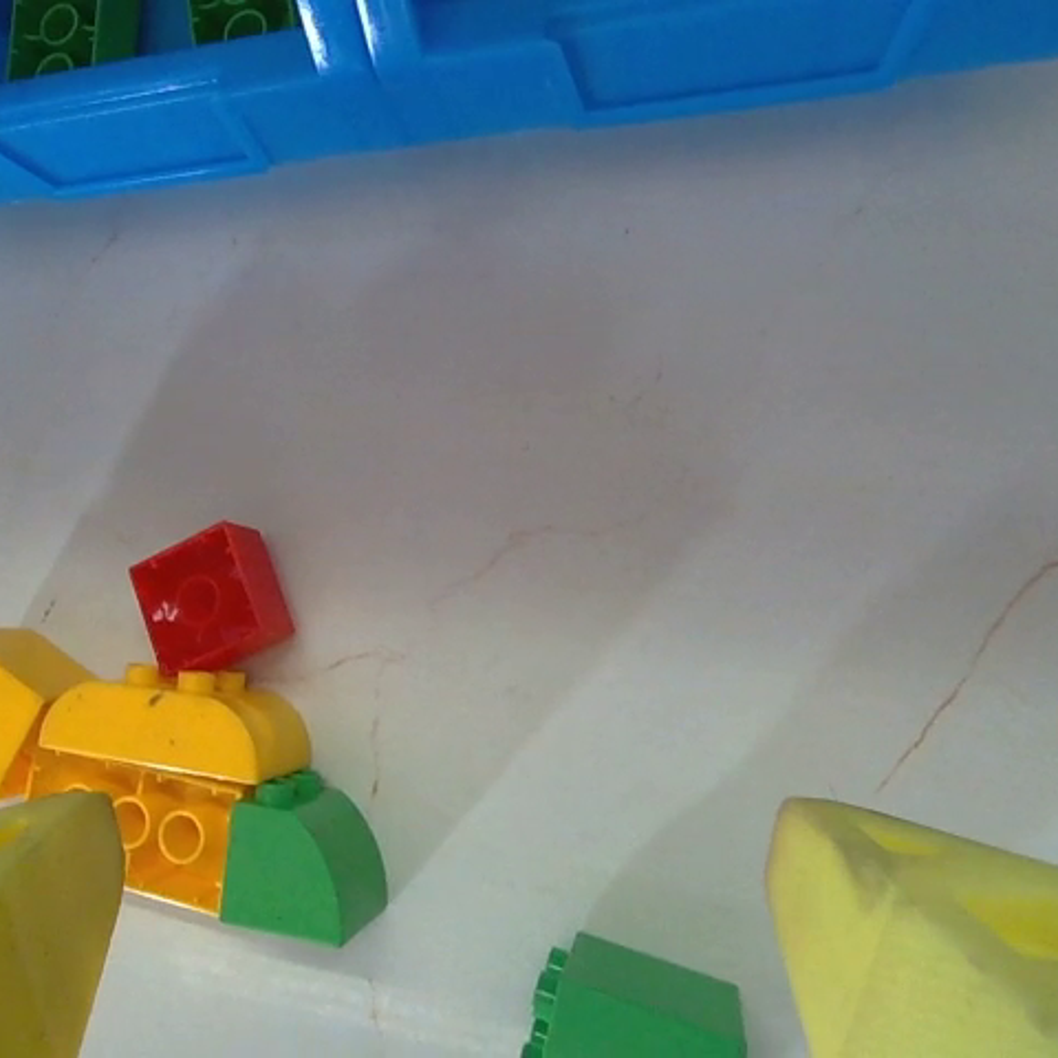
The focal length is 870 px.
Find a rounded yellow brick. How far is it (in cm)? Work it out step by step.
Pixel: (175, 761)
Opposite edges: (56, 698), (308, 742)
Size in the image = √((308 − 56)² + (742 − 698)²) = 256 px
Real size ≈ 6.6 cm
Distance = focal length × real size / size in the image = 870 × 6.6 / 256 = 22.4 cm
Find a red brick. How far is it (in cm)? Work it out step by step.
Pixel: (212, 596)
Opposite edges: (143, 622), (279, 577)
Size in the image = √((279 − 143)² + (622 − 577)²) = 143 px
Real size ≈ 3.7 cm
Distance = focal length × real size / size in the image = 870 × 3.7 / 143 = 22.5 cm
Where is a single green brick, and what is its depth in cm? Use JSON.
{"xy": [638, 1003], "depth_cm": 17.8}
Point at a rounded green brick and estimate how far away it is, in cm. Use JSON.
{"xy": [300, 862], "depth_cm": 20.0}
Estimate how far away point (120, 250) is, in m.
0.275
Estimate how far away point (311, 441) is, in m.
0.247
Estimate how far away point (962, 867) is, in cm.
7.4
